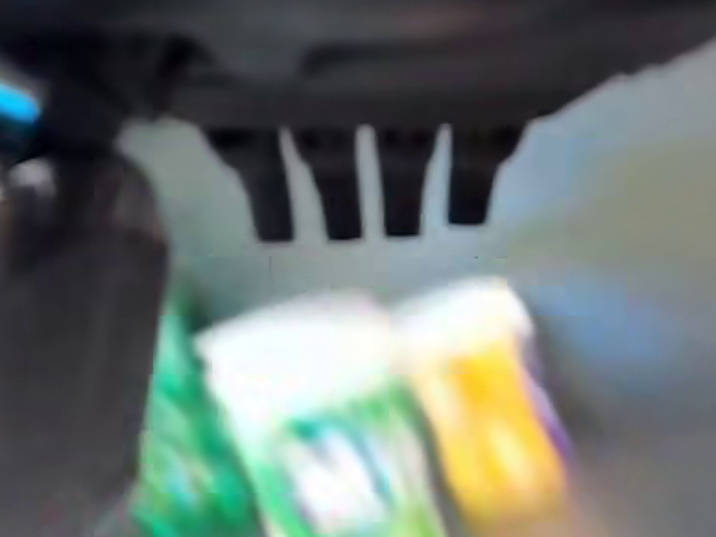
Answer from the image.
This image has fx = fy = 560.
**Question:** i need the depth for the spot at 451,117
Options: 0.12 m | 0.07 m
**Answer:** 0.07 m

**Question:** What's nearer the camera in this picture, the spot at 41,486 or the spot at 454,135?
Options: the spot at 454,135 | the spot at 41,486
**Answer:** the spot at 41,486

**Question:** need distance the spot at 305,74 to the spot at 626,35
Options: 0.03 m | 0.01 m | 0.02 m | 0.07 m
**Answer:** 0.03 m

